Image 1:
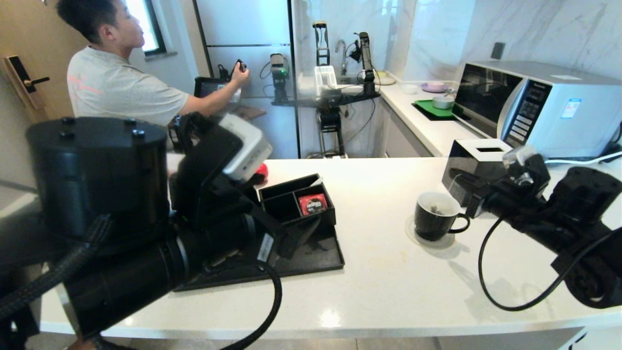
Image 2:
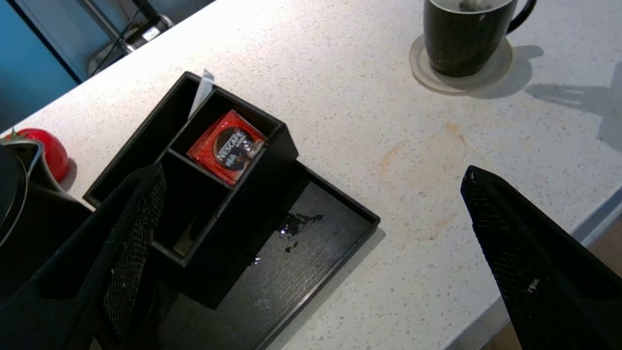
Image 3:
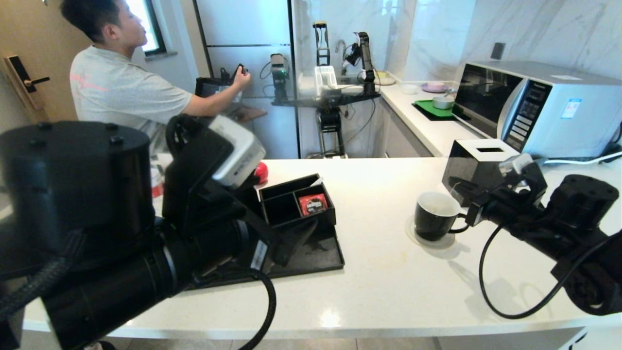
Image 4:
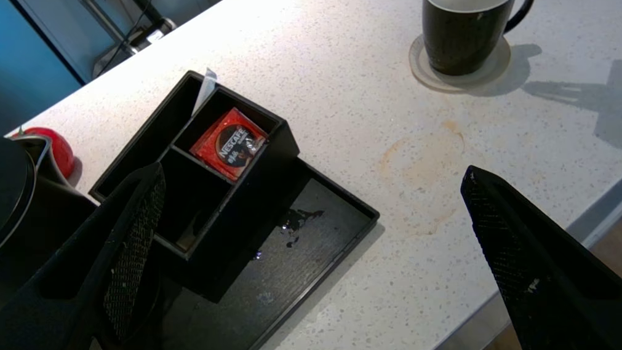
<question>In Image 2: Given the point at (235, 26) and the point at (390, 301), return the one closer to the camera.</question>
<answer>That would be the point at (390, 301).</answer>
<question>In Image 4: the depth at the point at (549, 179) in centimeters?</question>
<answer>It's roughly 40.0 centimetres from the lens.</answer>
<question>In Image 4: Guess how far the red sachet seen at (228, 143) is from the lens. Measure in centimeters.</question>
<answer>Maybe 41.4 centimetres.</answer>
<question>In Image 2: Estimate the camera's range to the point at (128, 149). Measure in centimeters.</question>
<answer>37.7 centimetres or so.</answer>
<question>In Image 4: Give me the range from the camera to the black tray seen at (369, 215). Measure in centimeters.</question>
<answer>The depth is 40.0 centimetres.</answer>
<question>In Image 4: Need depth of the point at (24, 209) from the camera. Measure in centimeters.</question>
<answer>That's 25.1 centimetres.</answer>
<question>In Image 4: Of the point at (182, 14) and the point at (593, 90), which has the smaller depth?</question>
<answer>The point at (593, 90), I think.</answer>
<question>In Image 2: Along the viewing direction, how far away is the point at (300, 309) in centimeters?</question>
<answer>Estimated at 36.1 centimetres.</answer>
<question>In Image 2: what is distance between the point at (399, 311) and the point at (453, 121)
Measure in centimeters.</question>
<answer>I'd say 21.8 centimetres.</answer>
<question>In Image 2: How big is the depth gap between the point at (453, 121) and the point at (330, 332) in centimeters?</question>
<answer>Close to 10.0 centimetres.</answer>
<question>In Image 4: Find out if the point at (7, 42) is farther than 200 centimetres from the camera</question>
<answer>no</answer>
